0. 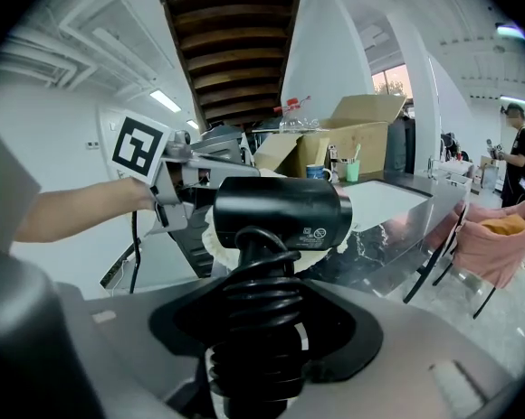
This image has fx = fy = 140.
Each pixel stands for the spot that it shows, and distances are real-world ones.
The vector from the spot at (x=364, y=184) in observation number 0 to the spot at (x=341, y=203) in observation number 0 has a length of 58 cm.
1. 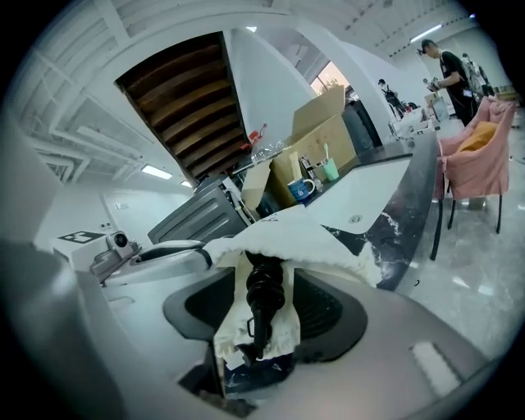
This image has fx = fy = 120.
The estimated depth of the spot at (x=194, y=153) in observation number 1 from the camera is 176 cm.
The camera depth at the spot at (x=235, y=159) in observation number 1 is 233 cm.
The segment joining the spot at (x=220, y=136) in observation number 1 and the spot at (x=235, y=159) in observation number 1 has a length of 57 cm.
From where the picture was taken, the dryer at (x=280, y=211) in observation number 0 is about 11 cm away.
